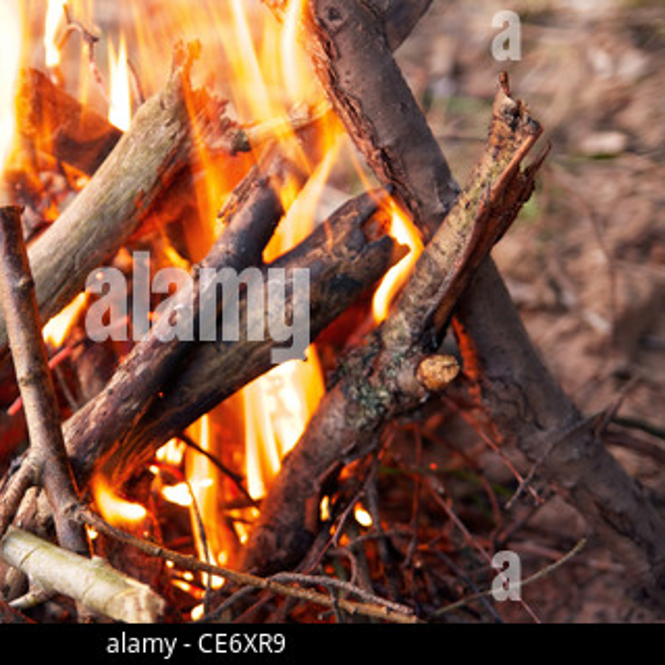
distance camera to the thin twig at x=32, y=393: 66.3 centimetres
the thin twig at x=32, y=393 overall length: 19.7 centimetres
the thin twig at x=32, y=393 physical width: 1.7 centimetres
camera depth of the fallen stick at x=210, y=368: 73.2 centimetres
